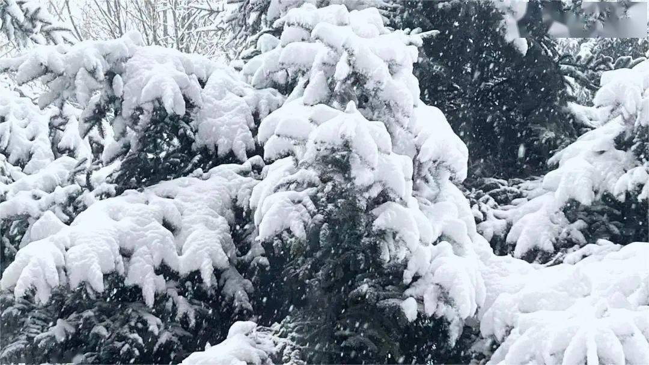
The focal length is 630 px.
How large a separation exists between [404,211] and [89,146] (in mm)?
3627

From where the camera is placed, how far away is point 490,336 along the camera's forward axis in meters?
3.48

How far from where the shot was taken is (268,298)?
159 inches

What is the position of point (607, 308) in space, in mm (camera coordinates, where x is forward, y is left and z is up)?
(2943, -1326, -593)

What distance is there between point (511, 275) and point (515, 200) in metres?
1.18

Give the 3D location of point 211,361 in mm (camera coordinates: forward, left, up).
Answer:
(3016, 541, -859)

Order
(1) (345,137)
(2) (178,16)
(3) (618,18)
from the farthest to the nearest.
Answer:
1. (2) (178,16)
2. (3) (618,18)
3. (1) (345,137)

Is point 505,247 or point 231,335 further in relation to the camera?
point 505,247

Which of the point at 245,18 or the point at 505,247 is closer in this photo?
the point at 505,247

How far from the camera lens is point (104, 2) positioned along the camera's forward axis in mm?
14922

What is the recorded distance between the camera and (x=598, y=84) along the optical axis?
565cm

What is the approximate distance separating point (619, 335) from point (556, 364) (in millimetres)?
302

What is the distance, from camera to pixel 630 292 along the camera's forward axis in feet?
10.6

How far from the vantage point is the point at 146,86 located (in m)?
3.73

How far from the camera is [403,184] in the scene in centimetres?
315

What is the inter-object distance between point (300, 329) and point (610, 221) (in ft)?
7.50

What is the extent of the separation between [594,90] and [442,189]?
275 centimetres

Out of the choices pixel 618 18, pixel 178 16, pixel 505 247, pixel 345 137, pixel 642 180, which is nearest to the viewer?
pixel 345 137

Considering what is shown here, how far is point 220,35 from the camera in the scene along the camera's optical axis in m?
14.5

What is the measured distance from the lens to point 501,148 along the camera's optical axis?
5.41 meters

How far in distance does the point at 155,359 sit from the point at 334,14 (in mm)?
2384

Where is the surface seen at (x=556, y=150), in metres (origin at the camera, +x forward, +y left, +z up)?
(5.01, -1.85, 0.25)
